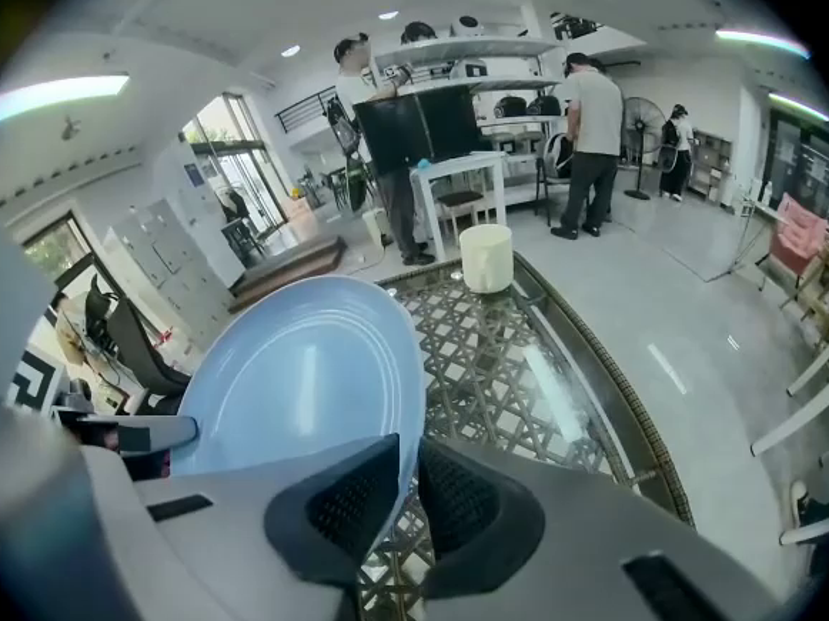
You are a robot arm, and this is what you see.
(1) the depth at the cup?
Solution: It's about 11.5 inches away.
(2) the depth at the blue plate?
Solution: It's about 6.9 inches away.
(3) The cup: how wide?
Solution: 3.1 inches, roughly.
